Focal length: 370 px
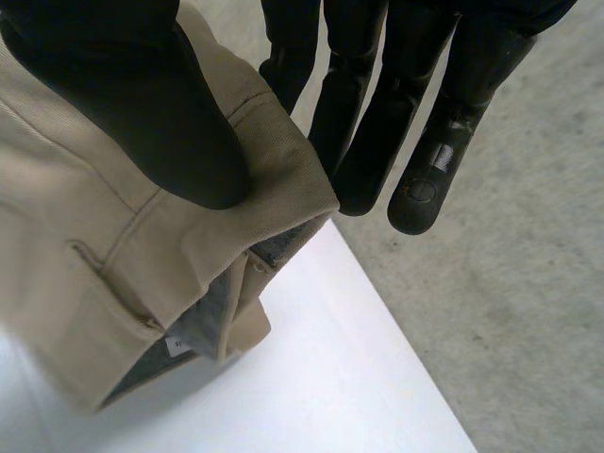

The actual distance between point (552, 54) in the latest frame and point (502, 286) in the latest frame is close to 34.3 centimetres.
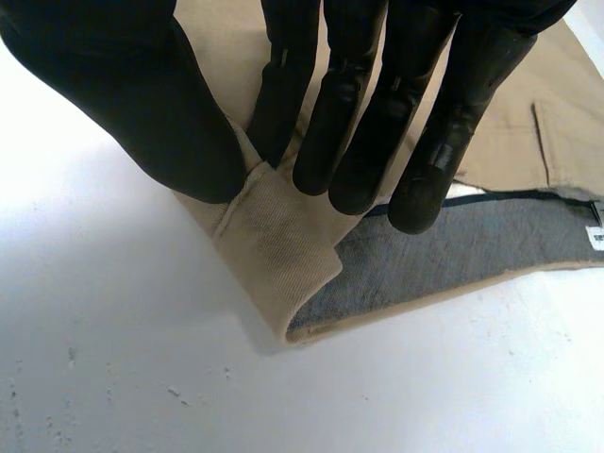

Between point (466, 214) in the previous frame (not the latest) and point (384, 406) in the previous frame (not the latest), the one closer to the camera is point (384, 406) in the previous frame (not the latest).
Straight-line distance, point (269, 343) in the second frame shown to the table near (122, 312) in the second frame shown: 4.8 centimetres.
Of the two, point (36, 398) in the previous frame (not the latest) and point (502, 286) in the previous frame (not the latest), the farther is point (502, 286) in the previous frame (not the latest).
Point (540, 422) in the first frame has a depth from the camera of 56.8 centimetres.
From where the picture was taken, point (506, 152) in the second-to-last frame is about 55.9 centimetres away.
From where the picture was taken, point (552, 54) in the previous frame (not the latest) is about 51.8 centimetres away.
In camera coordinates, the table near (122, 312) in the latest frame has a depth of 11.2 centimetres.
